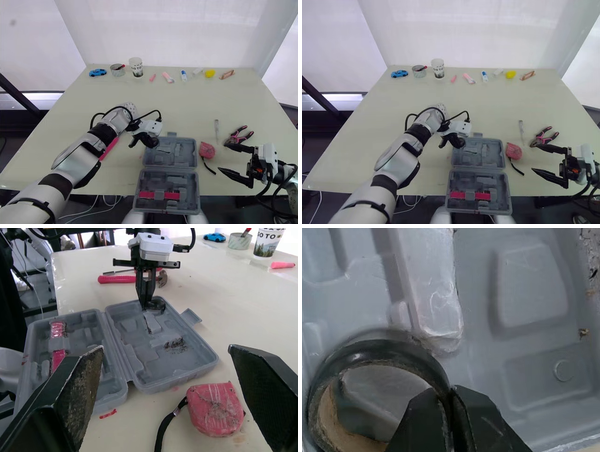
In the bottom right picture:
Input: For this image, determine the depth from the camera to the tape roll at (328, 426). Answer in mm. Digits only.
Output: 93
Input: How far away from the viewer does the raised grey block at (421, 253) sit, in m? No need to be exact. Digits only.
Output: 0.11
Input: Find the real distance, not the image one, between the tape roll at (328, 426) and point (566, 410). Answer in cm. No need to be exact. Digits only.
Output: 8
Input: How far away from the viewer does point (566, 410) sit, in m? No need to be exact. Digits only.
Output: 0.12
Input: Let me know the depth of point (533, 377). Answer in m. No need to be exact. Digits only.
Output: 0.13
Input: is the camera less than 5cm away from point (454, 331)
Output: No
